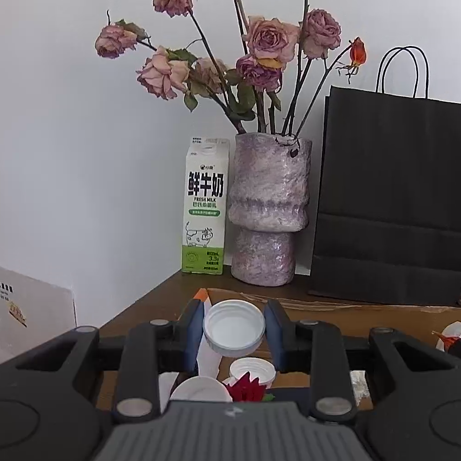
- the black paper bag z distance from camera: 47 centimeters
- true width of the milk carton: 7 centimeters
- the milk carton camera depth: 56 centimeters
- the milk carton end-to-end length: 23 centimeters
